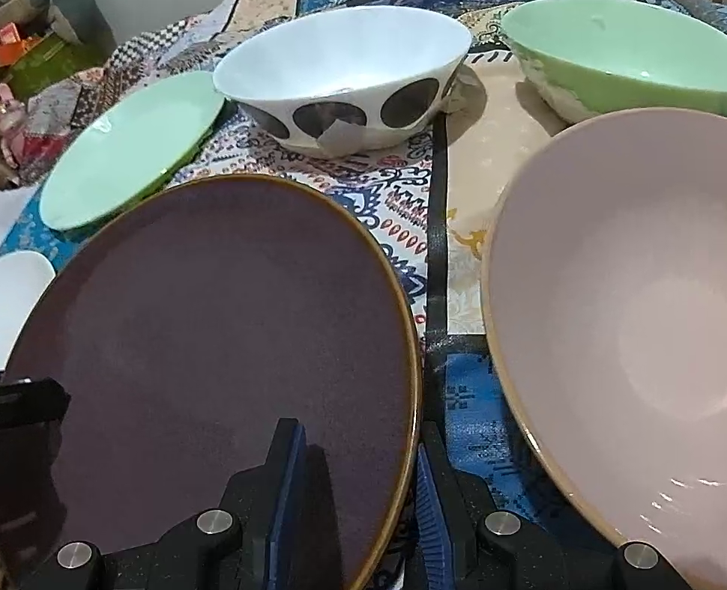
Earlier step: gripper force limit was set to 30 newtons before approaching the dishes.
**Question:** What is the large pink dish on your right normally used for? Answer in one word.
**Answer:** Serving

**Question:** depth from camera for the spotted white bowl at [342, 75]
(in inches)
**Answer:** 10.8 inches

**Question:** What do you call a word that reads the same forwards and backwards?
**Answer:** A palindrome

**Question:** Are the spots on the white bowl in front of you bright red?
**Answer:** No, the spots on the white bowl are black.

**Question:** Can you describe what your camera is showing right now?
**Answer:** My gripper is over a dark plate with a golden-brown rim, with several bowls and other dishes set out on a patterned patchwork cloth.

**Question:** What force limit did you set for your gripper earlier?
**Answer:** 30 newtons

